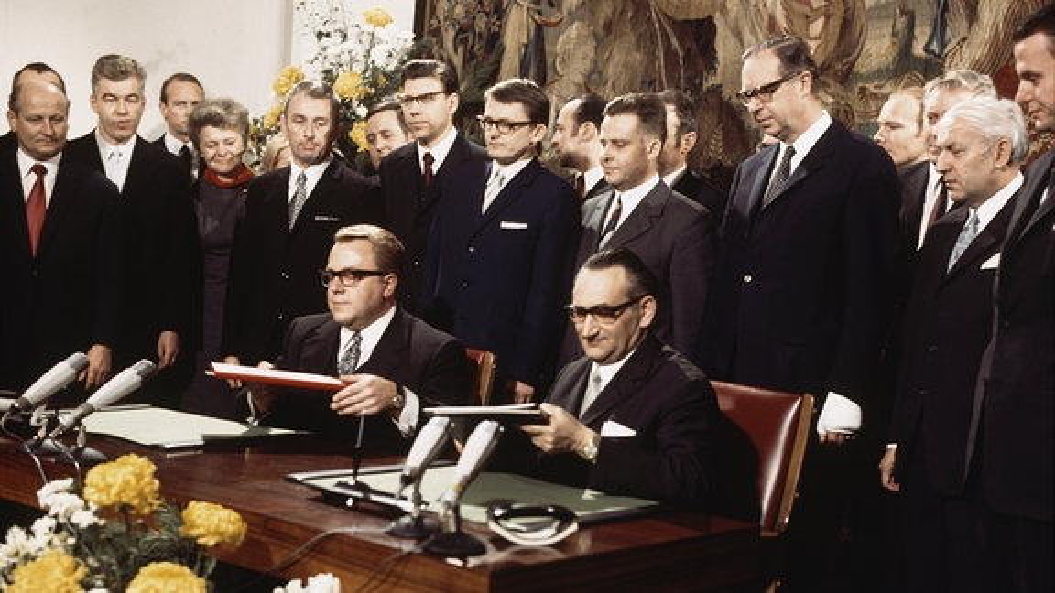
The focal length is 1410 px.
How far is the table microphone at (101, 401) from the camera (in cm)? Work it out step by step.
Edge pixels: (48, 436), (155, 364)
Physical size parallel to the image plane ~ 31.2 cm
Size in the image = sqrt((155 - 48)**2 + (436 - 364)**2) = 129 px
Distance from the camera = focal length * physical size / size in the image = 1410 * 31.2 / 129 = 341.0 cm
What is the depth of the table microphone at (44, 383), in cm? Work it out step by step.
Edge pixels: (8, 411), (85, 353)
Physical size parallel to the image plane ~ 23.8 cm
Size in the image = sqrt((85 - 8)**2 + (411 - 353)**2) = 96 px
Distance from the camera = focal length * physical size / size in the image = 1410 * 23.8 / 96 = 349.6 cm
